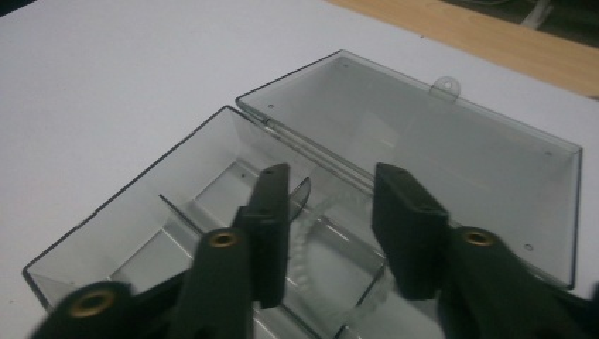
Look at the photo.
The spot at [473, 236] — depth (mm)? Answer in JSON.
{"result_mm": 68}
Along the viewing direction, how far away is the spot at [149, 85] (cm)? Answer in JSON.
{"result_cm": 26.8}
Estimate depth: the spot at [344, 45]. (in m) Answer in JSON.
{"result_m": 0.277}
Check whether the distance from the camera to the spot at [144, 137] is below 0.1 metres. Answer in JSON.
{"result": false}
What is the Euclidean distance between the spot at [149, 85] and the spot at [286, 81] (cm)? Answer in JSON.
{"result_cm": 12.1}
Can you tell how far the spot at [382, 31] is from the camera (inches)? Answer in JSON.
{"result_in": 11.1}
